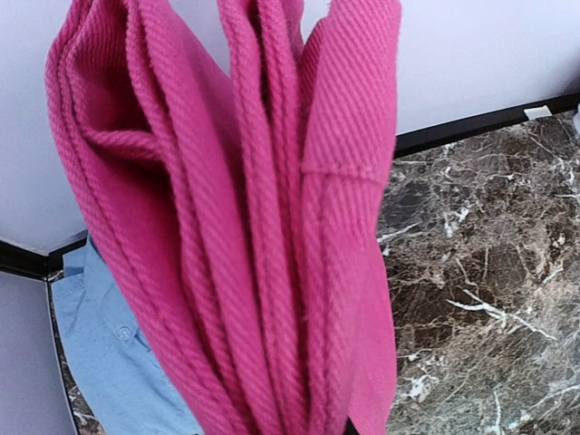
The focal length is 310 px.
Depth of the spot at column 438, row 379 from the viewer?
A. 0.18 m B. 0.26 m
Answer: B
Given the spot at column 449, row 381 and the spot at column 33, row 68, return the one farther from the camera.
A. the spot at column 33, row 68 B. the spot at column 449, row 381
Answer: B
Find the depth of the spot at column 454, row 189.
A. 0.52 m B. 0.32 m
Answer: B
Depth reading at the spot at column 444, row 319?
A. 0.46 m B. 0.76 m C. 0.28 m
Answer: C
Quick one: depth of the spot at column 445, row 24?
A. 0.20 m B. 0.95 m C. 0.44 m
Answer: A
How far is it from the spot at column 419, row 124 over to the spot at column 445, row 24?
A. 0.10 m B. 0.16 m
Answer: B
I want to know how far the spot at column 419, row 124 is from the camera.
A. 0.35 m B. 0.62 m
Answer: A
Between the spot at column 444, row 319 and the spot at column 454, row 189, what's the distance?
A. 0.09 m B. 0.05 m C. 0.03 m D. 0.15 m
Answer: D
